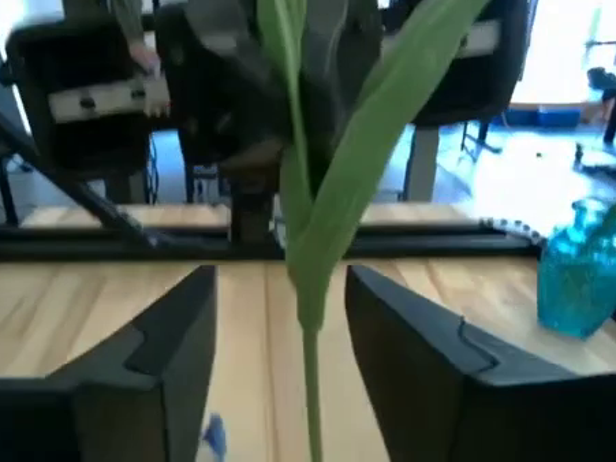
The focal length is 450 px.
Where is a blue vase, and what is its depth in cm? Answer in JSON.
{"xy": [588, 259], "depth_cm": 38.9}
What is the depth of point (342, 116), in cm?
9.7
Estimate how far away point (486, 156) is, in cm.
381.3
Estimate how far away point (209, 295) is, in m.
0.087
